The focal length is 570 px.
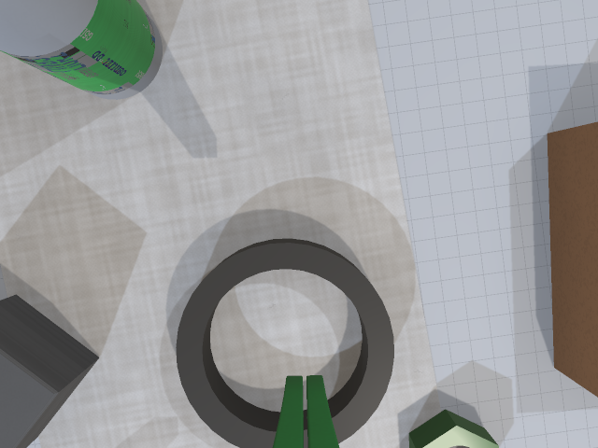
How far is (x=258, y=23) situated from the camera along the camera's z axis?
275mm

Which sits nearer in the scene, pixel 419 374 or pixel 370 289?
pixel 370 289

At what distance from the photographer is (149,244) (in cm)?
28.0

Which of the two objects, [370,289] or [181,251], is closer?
[370,289]

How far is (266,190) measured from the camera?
0.279 m

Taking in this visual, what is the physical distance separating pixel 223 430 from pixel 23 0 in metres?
0.193

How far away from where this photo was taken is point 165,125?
27.7 centimetres

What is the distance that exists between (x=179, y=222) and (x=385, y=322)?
110 mm

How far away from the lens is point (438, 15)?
0.276 metres

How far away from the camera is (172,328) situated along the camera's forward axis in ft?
0.928

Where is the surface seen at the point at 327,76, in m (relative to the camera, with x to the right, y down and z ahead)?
(0.014, -0.072, 0.276)

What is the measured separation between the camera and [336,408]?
0.880 feet

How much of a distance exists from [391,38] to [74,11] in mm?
154

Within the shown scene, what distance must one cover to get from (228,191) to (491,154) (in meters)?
0.131

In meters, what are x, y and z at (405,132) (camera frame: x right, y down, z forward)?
(0.053, -0.045, 0.279)

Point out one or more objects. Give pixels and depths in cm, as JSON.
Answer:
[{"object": "cube", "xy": [35, 371], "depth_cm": 23.5}]

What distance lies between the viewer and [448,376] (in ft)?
0.939
